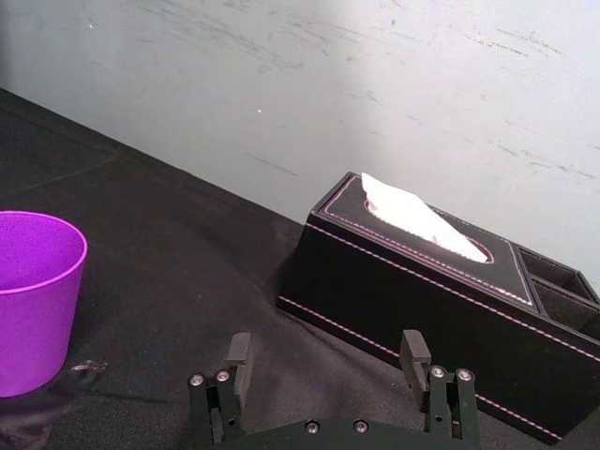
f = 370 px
please estimate depth for the point at 287,434
Give it in mm. Reply in plain English. Answer: Depth: 115 mm.
Ranking the point at 473,292 and the purple cup at 33,309 by distance from the camera, which comes out farther? Reply in plain English. Answer: I'd go with the point at 473,292.
Would you say the point at 459,273 is behind the point at 337,91, depth-wise, from the camera's view? Yes or no? Answer: no
Where along the depth axis is the point at 579,163, counting from the camera (mm)? Reply in plain English. Answer: 549 mm.
Camera distance of the point at 134,382 (mm)? Reply in plain English. Answer: Its depth is about 219 mm.
